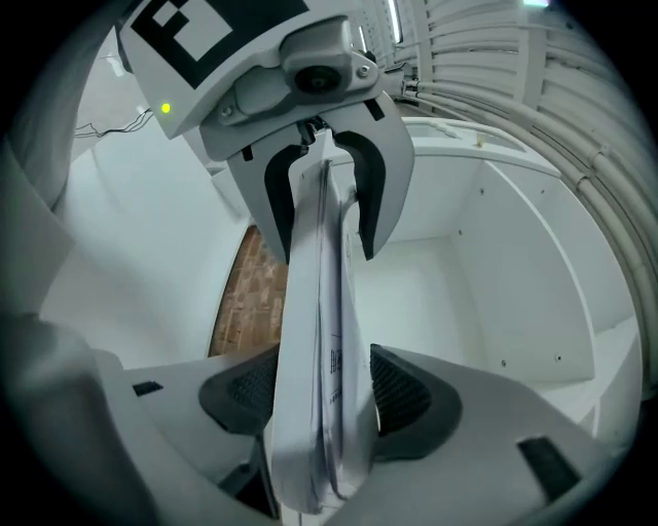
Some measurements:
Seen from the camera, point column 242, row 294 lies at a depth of 23.5 inches.
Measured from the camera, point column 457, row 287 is 11.3 inches away.
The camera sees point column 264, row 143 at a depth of 3.1 inches.
